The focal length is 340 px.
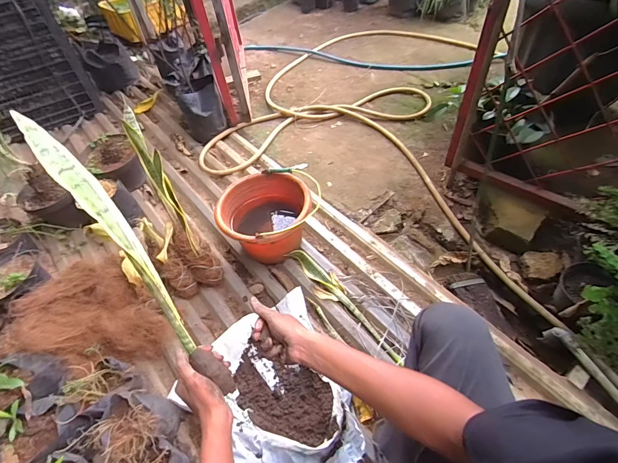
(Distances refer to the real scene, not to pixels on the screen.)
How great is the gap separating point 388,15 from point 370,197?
185.0 cm

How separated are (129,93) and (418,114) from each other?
156.4 cm

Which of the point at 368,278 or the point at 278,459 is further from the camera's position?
the point at 368,278

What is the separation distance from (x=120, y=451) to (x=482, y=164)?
1.247 meters

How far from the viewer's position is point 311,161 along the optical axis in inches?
54.64

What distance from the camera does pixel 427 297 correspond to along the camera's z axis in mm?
974

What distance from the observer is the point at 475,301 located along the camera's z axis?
0.997m

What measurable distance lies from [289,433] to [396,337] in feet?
1.163

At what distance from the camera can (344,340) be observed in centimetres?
92.5

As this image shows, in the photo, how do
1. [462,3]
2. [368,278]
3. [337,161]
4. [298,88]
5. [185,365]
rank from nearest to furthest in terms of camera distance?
1. [185,365]
2. [368,278]
3. [337,161]
4. [298,88]
5. [462,3]

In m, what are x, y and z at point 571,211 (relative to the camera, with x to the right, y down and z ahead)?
(0.775, -0.059, 1.013)

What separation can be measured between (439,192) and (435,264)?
308 millimetres

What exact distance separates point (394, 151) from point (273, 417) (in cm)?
106.0

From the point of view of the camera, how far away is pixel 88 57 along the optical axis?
1833mm

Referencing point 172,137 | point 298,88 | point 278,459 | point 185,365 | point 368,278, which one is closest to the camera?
point 185,365

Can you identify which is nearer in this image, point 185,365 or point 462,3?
point 185,365

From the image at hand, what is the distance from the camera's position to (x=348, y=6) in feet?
8.189

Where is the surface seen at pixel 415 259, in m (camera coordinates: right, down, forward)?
(0.337, 0.088, 1.082)

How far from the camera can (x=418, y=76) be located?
180.6 cm

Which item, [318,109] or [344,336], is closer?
[344,336]

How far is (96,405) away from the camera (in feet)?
2.546

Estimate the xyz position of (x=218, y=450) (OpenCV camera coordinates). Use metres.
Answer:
(-0.125, 0.302, 0.474)

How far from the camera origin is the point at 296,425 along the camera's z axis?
0.761 meters
